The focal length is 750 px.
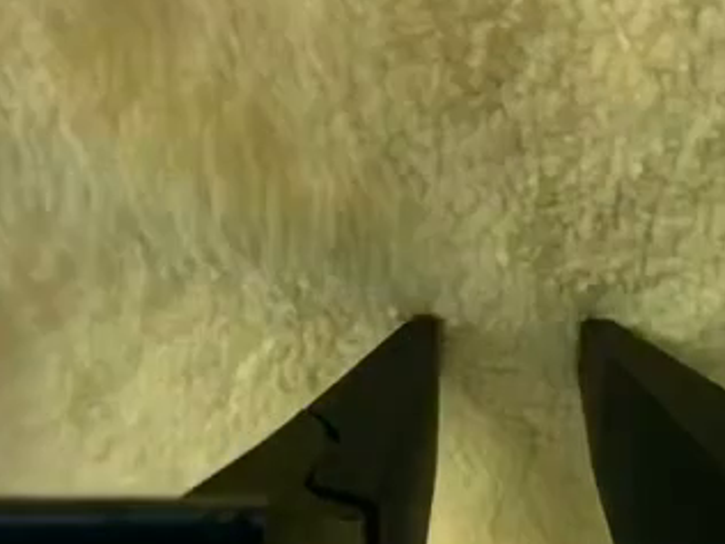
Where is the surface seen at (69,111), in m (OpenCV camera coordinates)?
(-0.041, -0.023, 0.111)

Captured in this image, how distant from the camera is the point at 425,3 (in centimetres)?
9.4

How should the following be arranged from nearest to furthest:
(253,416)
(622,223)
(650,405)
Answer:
(650,405) → (622,223) → (253,416)

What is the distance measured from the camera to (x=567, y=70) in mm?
93

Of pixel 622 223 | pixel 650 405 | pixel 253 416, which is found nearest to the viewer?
pixel 650 405

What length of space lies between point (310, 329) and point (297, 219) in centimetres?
1.7

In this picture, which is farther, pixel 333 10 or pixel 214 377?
pixel 214 377

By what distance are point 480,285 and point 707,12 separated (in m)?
0.047

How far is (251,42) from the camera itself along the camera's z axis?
10.3 centimetres

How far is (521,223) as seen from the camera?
0.101 metres

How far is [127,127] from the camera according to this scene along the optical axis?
0.111 m

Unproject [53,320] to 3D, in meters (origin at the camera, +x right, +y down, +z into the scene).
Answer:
(-0.049, 0.008, 0.128)

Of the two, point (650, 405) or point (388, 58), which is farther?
point (388, 58)

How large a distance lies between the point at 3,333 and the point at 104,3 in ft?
0.190

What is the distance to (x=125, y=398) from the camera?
5.03 inches

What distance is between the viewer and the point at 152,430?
127mm

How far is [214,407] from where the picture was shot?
123 mm

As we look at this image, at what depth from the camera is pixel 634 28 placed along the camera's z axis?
0.088 metres

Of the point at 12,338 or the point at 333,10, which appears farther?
the point at 12,338

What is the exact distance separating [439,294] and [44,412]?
0.071 meters

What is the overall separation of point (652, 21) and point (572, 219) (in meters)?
0.028

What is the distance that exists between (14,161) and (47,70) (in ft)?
0.051

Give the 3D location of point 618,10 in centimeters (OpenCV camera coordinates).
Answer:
(3.2, -3.3, 8.8)
